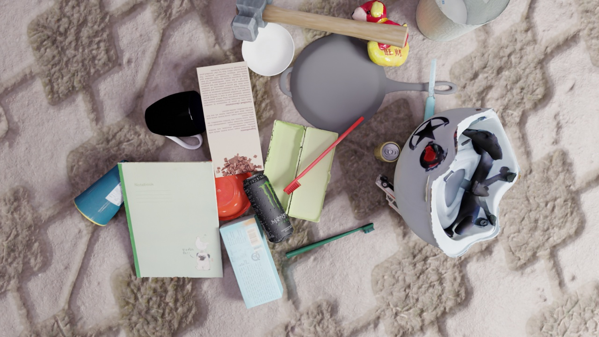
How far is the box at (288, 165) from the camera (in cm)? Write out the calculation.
Edge pixels: (309, 127), (290, 217)
Physical size ≈ 18.5 cm
Apparent size = √((309 − 290)² + (217 − 127)²) = 92 px
Focal length ≈ 430 px
Distance from the camera = focal length × physical size / apparent size = 430 × 18.5 / 92 = 86.5 cm
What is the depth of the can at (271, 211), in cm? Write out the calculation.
Edge pixels: (251, 175), (284, 240)
Physical size ≈ 14.0 cm
Apparent size = √((284 − 251)² + (240 − 175)²) = 73 px
Distance from the camera = focal length × physical size / apparent size = 430 × 14.0 / 73 = 82.5 cm
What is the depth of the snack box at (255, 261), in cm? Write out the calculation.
Edge pixels: (237, 219), (267, 302)
Physical size ≈ 17.8 cm
Apparent size = √((267 − 237)² + (302 − 219)²) = 88 px
Distance from the camera = focal length × physical size / apparent size = 430 × 17.8 / 88 = 87.0 cm
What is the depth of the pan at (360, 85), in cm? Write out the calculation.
Edge pixels: (280, 79), (427, 89)
Physical size ≈ 29.5 cm
Apparent size = √((427 − 280)² + (89 − 79)²) = 147 px
Distance from the camera = focal length × physical size / apparent size = 430 × 29.5 / 147 = 86.3 cm
